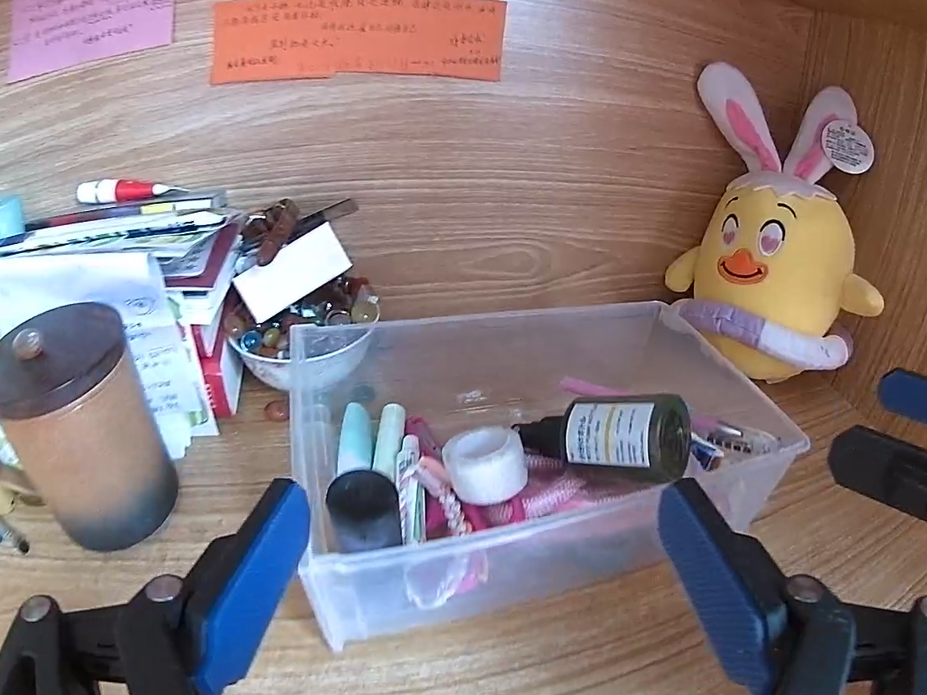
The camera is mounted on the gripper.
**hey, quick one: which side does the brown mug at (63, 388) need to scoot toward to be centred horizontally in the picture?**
right

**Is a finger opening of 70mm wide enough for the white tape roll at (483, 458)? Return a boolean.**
true

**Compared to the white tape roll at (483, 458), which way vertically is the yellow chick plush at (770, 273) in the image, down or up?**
up

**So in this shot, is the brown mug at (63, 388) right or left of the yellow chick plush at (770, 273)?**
left

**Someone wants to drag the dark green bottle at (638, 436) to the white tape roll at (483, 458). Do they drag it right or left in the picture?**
left

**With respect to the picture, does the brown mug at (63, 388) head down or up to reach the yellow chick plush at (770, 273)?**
up

